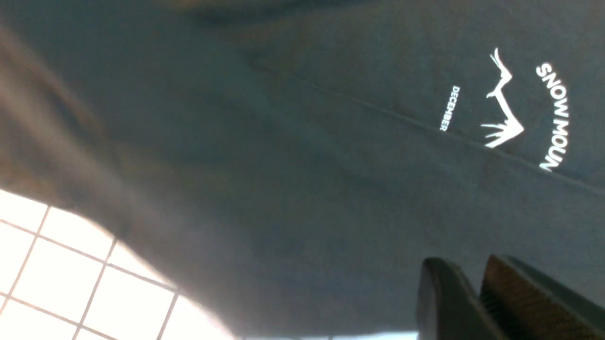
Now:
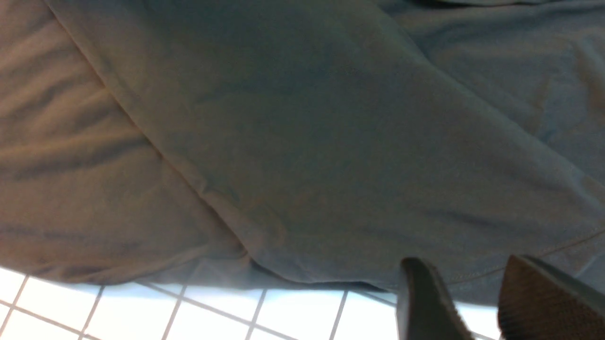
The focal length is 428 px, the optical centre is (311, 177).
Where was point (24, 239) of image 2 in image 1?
[45, 169]
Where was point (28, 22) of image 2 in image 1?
out of view
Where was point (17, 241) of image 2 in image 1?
[38, 170]
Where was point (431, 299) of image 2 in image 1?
on the gripper
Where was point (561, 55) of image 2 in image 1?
out of view
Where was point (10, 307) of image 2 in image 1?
[34, 235]
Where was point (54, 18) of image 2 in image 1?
out of view
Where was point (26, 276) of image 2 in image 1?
[49, 206]
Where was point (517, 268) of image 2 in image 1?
on the gripper
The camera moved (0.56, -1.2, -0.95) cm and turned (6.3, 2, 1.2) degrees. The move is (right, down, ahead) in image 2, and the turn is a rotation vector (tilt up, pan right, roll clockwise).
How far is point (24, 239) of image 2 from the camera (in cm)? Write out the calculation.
In image 1: (45, 169)
Lens distortion: small
Corrected for the turn = (45, 169) rotated by (-6.3, -2, -1.2) degrees = (23, 222)
Parallax in y = 222 - 239 = -17 px
Pixels from centre = 222 - 177 = 45 px
Depth = (focal length * move down - pixels from centre * move ahead) / parallax = (428 * (-1.2) - 45 * (-0.95)) / (-17) = (-513.6 - (-42.75)) / (-17) = -470.85 / (-17) = 27.7 cm
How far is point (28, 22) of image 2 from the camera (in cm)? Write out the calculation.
In image 1: out of view, so can't triangulate
Depth by eye ≈ 31.3 cm
